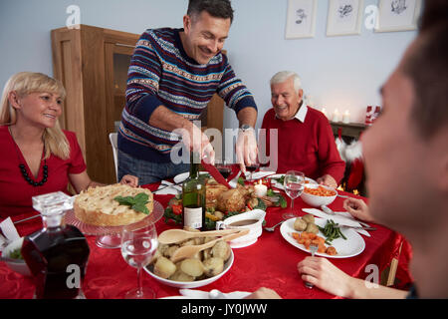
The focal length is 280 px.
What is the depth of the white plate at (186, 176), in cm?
199.2
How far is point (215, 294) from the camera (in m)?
0.833
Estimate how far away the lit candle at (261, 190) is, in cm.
166.6
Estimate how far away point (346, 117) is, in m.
3.906
